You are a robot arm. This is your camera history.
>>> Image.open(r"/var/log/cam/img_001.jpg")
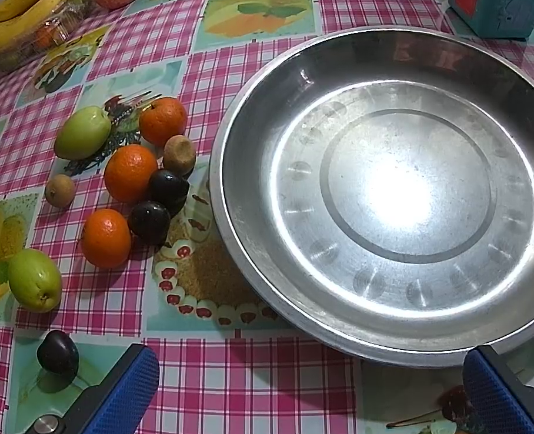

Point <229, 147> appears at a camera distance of twenty-one centimetres.
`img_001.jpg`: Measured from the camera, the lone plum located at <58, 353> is eighteen centimetres away.
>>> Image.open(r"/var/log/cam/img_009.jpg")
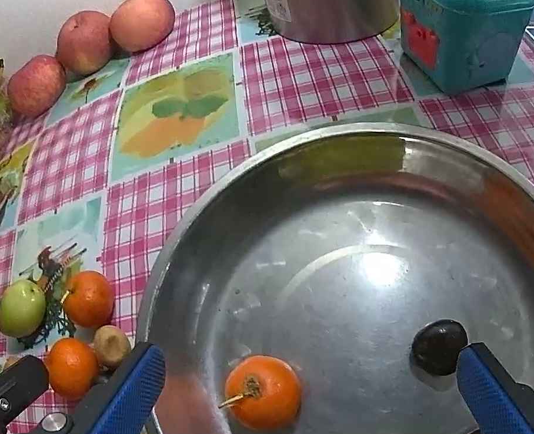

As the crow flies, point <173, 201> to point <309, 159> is ten centimetres.
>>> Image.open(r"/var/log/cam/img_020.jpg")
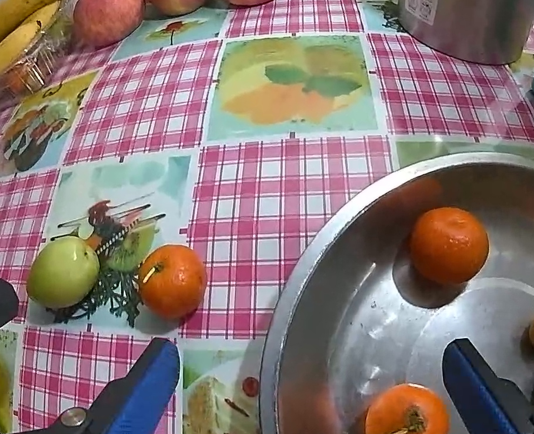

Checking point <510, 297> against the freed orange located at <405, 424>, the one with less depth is the freed orange located at <405, 424>.
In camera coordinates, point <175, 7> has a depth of thirty-three centimetres.
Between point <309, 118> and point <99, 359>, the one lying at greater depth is point <309, 118>.
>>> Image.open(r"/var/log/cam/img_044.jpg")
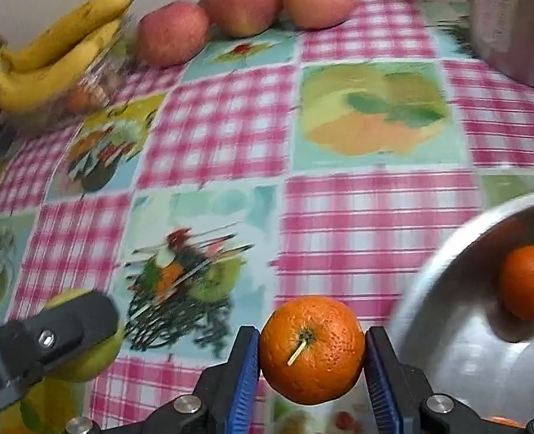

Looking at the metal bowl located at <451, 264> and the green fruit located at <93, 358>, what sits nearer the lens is the green fruit.
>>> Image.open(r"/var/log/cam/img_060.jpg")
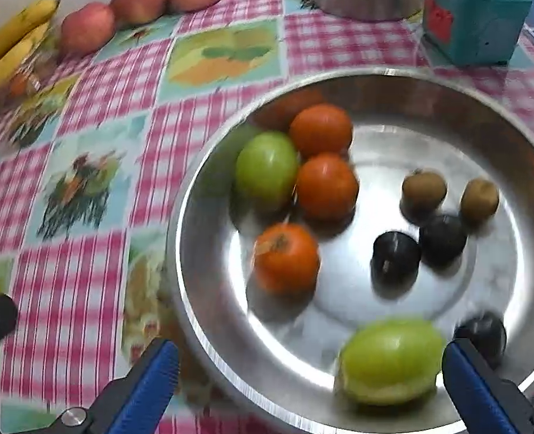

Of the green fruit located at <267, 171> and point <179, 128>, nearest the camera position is the green fruit located at <267, 171>.
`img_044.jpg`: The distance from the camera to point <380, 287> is nineteen centimetres.
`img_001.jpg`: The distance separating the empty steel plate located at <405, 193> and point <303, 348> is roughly eleven centimetres.
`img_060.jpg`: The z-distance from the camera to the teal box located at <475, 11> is twenty-one centimetres.
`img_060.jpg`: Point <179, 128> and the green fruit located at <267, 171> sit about twelve centimetres from each other.
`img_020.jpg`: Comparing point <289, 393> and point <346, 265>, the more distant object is point <346, 265>.
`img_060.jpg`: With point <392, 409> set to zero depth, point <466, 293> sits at three centimetres.
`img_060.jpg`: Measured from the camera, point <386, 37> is thirty centimetres away.
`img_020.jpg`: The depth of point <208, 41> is thirty centimetres.
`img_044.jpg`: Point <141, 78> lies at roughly thirty-eight centimetres from the camera.
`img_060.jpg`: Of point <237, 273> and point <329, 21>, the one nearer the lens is point <237, 273>.
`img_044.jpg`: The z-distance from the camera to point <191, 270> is twenty-three centimetres.
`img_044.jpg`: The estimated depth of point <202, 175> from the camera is twenty-six centimetres.
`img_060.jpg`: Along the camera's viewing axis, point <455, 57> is twenty-six centimetres out.
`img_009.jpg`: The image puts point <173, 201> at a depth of twenty-five centimetres.
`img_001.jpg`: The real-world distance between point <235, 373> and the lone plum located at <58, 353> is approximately eleven centimetres.
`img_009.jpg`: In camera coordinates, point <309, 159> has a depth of twenty centimetres.
